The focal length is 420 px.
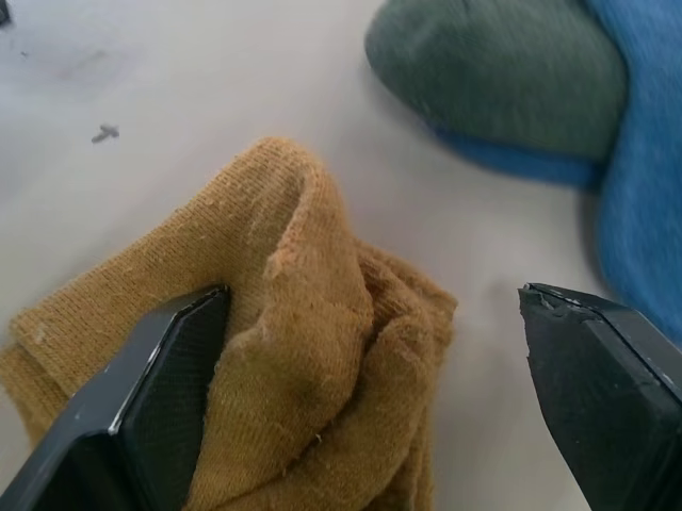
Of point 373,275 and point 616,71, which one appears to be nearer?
point 373,275

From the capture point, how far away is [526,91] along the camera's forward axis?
12.2cm

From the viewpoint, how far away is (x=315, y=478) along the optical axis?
0.077 metres

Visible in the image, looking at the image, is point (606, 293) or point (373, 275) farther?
point (606, 293)

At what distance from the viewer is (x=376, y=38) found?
5.51 inches

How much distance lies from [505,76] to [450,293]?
66 mm

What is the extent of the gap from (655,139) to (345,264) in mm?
103

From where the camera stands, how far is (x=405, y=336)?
77 mm

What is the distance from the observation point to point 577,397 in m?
0.072

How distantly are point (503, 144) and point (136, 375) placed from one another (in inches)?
4.79

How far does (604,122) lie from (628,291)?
50mm

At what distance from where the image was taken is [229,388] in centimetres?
7.9

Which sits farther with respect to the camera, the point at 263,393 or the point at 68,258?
the point at 68,258

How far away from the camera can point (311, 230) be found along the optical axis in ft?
0.268

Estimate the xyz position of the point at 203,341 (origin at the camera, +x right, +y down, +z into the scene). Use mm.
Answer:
(-26, 17, 82)

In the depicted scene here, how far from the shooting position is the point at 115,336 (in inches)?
3.65

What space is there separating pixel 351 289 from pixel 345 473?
0.034m

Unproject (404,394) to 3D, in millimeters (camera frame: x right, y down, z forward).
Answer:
(12, 25, 74)

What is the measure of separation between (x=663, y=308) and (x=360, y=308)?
0.093 metres

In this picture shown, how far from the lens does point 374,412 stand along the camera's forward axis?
75 mm

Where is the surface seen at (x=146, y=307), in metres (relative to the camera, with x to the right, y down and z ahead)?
(-0.043, 0.012, 0.095)
